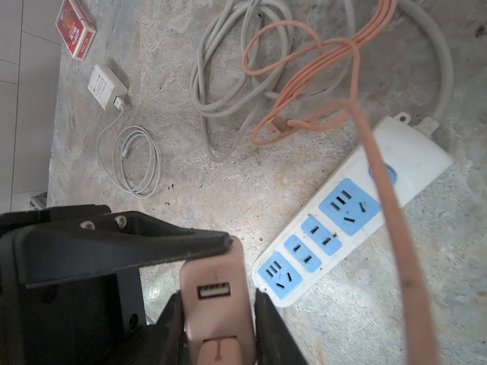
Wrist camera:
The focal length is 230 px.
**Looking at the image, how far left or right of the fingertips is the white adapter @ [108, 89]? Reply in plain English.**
The lateral shift required before the jaws line up with the white adapter @ [108, 89] is 0.179 m left.

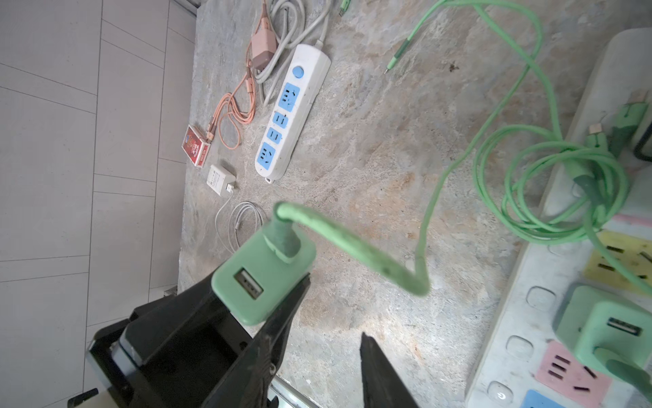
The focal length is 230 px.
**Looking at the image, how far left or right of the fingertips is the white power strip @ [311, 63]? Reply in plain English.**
The lateral shift required before the jaws line up with the white power strip @ [311, 63] is 0.010 m left.

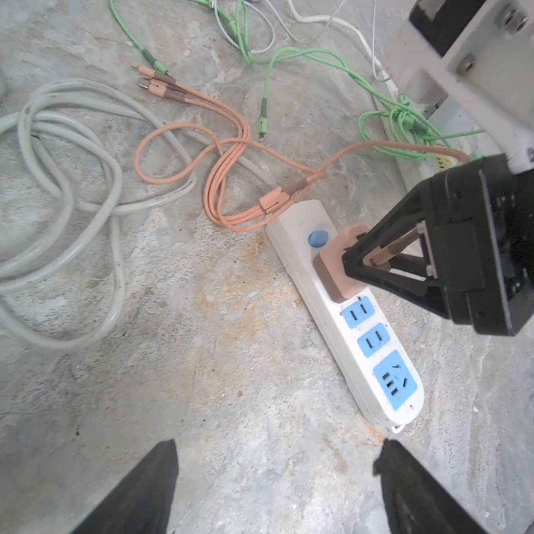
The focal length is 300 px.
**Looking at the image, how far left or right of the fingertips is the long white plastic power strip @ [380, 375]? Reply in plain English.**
The lateral shift required before the jaws line up with the long white plastic power strip @ [380, 375] is 0.077 m right.

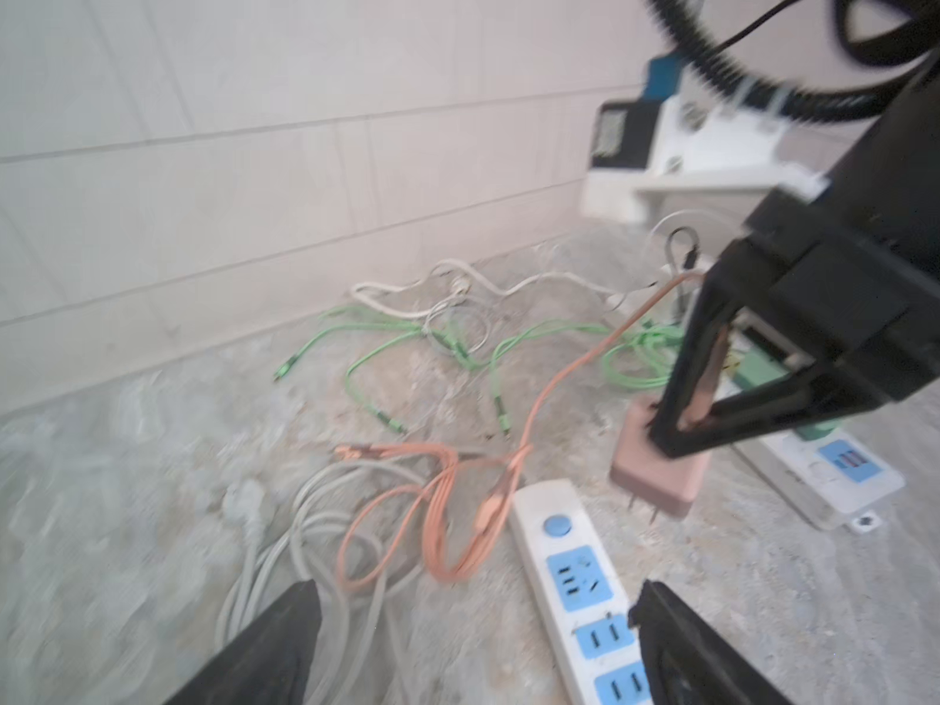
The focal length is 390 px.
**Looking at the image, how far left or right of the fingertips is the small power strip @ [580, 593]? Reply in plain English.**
The lateral shift required before the jaws line up with the small power strip @ [580, 593] is 0.064 m right.

